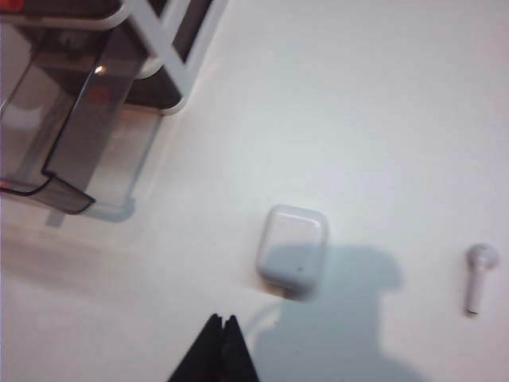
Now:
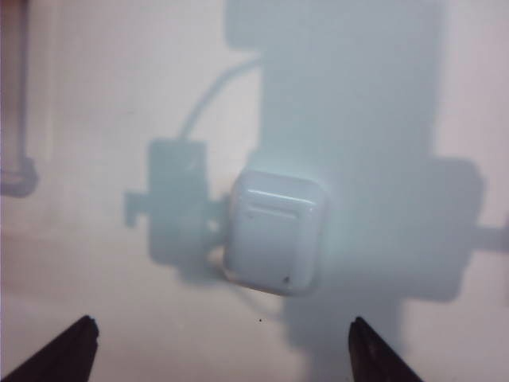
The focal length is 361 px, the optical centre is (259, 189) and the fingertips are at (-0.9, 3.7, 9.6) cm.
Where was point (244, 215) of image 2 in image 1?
[276, 224]
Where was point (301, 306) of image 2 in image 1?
[307, 309]
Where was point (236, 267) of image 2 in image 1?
[266, 260]
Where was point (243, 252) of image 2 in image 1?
[273, 249]
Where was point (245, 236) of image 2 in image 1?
[275, 237]
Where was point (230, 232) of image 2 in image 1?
[264, 238]
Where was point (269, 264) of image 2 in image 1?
[289, 257]
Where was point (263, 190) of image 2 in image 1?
[288, 213]
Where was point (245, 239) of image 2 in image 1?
[275, 239]
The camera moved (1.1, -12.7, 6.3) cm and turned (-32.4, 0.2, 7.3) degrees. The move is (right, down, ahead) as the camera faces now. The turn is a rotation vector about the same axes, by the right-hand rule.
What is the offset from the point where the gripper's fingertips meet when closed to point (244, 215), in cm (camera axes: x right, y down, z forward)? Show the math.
Same point in image 1: (276, 224)
Lens distortion: small
Corrected for the turn = (276, 224) rotated by (32.4, -0.2, -7.3) degrees = (267, 4)
Parallax in y = 4 − 215 = -211 px
Pixels from centre = 4 − 189 = -185 px
Depth = (focal length × move down − pixels from centre × move ahead) / parallax = (361 × (-12.7) − (-185) × 6.3) / (-211) = (-4584.7 − (-1165.5)) / (-211) = -3419.2 / (-211) = 16.2 cm
Right of the camera = (x − centre x) × depth / focal length = (244 − 259) × 16.2 / 361 = -0.7 cm
Down from the camera = (y − centre y) × depth / focal length = (215 − 189) × 16.2 / 361 = 1.2 cm
Offset = (right, down, depth) − fingertips = (-0.7, 1.2, 16.2) − (-0.9, 3.7, 9.6) = (0.2, -2.5, 6.6) cm
Would the fingertips close on that exact spot? no
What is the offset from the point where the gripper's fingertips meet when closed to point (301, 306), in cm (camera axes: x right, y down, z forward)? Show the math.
Same point in image 1: (307, 309)
Lens distortion: small
Corrected for the turn = (307, 309) rotated by (32.4, -0.2, -7.3) degrees = (306, 92)
Parallax in y = 92 − 306 = -214 px
Pixels from centre = 92 − 189 = -97 px
Depth = (focal length × move down − pixels from centre × move ahead) / parallax = (361 × (-12.7) − (-97) × 6.3) / (-214) = (-4584.7 − (-611.1)) / (-214) = -3973.6 / (-214) = 18.6 cm
Right of the camera = (x − centre x) × depth / focal length = (301 − 259) × 18.6 / 361 = 2.2 cm
Down from the camera = (y − centre y) × depth / focal length = (306 − 189) × 18.6 / 361 = 6.0 cm
Offset = (right, down, depth) − fingertips = (2.2, 6.0, 18.6) − (-0.9, 3.7, 9.6) = (3.1, 2.3, 9.0) cm
Would the fingertips close on that exact spot? no
